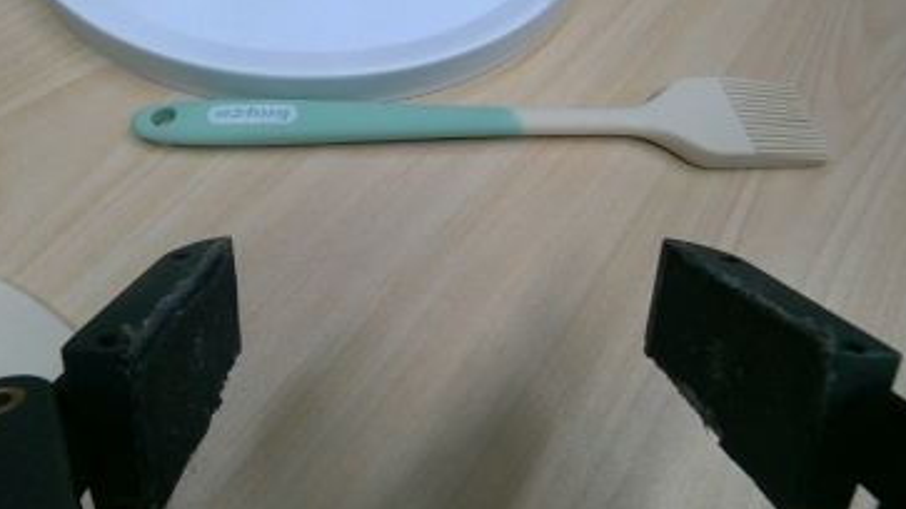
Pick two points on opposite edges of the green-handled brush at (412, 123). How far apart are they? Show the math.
True span ≈ 20.6 cm
Endpoints: (131, 123), (817, 123)
Span in the image = 817 - 131 = 686 px
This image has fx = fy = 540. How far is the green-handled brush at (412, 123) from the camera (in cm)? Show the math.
Distance from the camera = focal length · true span / span in the image = 540 · 20.6 / 686 = 16.2 cm
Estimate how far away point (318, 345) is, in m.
0.128
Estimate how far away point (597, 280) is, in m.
0.141
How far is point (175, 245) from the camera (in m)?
0.138
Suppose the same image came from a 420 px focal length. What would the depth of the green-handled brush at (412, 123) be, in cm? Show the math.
Distance from the camera = focal length · true span / span in the image = 420 · 20.6 / 686 = 12.6 cm
